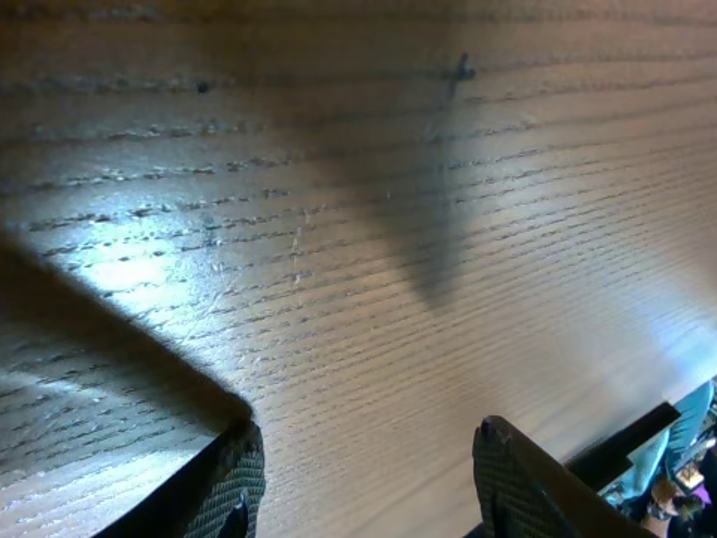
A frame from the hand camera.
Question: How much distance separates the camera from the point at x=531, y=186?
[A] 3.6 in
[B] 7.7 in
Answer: A

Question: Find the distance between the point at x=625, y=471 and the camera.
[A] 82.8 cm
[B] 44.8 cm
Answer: B

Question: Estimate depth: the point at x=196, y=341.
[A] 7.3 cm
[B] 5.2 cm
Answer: A

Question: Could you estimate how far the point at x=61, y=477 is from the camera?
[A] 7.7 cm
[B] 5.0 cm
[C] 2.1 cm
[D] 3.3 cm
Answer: A

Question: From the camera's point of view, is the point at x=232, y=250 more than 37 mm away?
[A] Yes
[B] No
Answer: A

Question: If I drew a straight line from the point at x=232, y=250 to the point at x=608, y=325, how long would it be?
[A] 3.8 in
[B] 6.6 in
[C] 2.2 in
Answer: B

